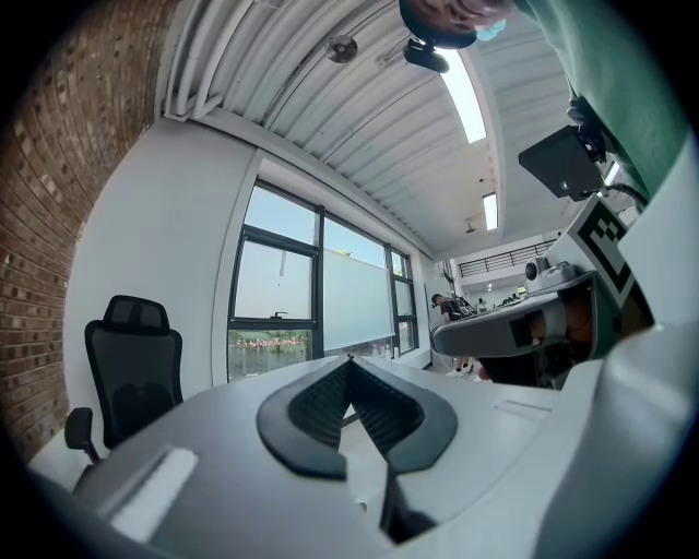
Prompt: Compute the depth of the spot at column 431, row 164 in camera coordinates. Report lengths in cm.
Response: Roughly 165.5 centimetres.

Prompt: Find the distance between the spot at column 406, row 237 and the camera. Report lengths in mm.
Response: Estimated at 3101 millimetres.

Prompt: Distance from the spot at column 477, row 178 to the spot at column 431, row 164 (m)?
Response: roughly 0.792 metres

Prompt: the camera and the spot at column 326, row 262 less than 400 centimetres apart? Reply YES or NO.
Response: YES

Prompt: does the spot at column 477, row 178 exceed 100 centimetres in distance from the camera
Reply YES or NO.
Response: YES

